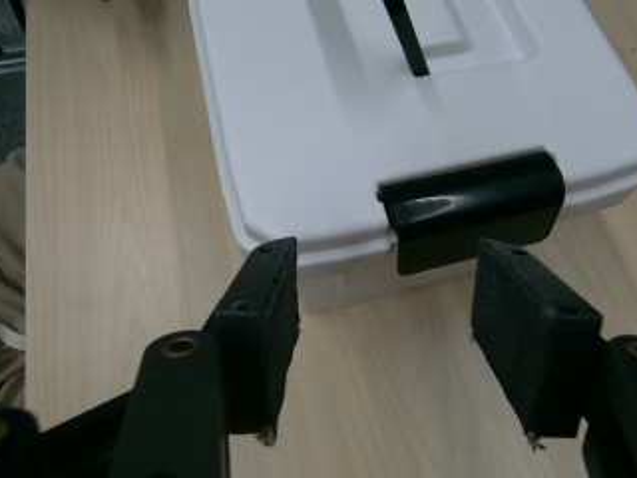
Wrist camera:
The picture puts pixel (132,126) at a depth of 13.7 in.
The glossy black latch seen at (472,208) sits 6.1 in from the camera.
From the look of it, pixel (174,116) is 13.8 in from the camera.
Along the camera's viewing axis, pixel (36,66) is 14.7 in out.
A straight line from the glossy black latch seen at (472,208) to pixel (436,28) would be 3.5 in long.
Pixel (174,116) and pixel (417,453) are 11.8 in apart.
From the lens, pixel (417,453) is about 10.2 in away.
